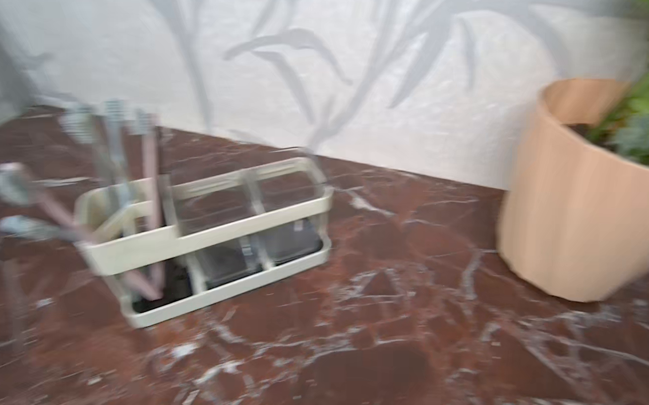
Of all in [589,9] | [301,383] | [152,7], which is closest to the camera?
[301,383]

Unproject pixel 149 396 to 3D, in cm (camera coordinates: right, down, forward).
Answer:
(-15.9, 16.8, 30.5)

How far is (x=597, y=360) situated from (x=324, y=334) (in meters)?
0.292

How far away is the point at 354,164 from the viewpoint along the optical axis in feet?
1.928

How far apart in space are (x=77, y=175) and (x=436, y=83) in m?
0.565

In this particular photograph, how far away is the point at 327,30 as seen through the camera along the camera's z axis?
518mm

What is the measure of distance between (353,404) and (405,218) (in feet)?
0.855

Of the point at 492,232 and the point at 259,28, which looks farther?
the point at 259,28

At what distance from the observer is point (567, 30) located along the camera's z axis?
428 mm

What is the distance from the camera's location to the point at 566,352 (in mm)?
327

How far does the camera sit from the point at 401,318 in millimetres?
361

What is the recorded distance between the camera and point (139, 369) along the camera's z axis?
1.064 ft

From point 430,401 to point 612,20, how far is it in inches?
18.73

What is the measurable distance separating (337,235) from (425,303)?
14.6cm

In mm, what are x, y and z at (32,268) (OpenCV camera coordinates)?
(-345, 76, 420)

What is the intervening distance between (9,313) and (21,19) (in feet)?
1.735

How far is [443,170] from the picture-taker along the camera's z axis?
0.573 metres

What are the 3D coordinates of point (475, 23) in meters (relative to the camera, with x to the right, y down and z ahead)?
(0.203, -0.221, 0.455)

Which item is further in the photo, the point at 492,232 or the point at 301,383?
the point at 492,232

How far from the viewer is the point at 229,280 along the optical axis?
0.384 meters

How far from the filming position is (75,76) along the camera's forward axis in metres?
0.696

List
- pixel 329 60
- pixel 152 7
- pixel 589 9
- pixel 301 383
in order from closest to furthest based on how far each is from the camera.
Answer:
pixel 301 383 → pixel 589 9 → pixel 329 60 → pixel 152 7

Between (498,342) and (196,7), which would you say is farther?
(196,7)
